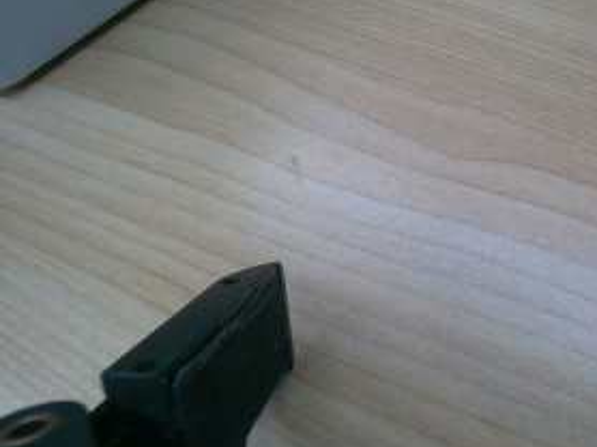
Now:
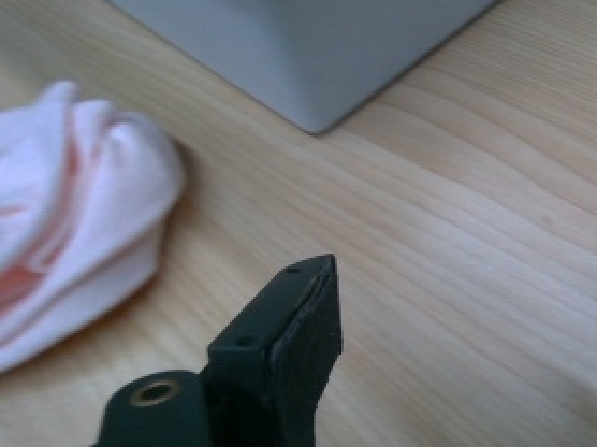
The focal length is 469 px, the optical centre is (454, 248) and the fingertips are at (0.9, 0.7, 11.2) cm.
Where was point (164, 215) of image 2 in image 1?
out of view
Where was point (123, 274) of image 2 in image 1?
out of view
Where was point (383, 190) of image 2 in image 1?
[91, 151]
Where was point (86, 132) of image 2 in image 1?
out of view
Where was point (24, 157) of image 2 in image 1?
out of view
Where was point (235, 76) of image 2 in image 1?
out of view
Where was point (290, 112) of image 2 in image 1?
out of view
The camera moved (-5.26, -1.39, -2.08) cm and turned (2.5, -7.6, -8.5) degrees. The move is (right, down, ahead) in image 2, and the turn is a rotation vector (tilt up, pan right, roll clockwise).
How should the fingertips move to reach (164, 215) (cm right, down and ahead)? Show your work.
Match in image 1: out of view, so can't triangulate
Estimated depth ≈ 14.8 cm
Right of the camera ≈ -9.3 cm
Down from the camera ≈ -1.0 cm
Offset = (right, down, depth) - fingertips = (-9.3, -1.0, 14.8) - (0.9, 0.7, 11.2) = (-10.2, -1.7, 3.6) cm
Would the fingertips close on that exact spot? no
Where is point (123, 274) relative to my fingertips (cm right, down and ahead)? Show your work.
Match in image 1: out of view, so can't triangulate
Estimated depth ≈ 13.7 cm
Right of the camera = (x - centre x) * depth / focal length = (123 - 454) * 13.7 / 469 = -9.7 cm
Down from the camera = (y - centre y) * depth / focal length = (274 - 248) * 13.7 / 469 = 0.8 cm
Offset = (right, down, depth) - fingertips = (-9.7, 0.8, 13.7) - (0.9, 0.7, 11.2) = (-10.6, 0.1, 2.5) cm
Would the fingertips close on that exact spot? no
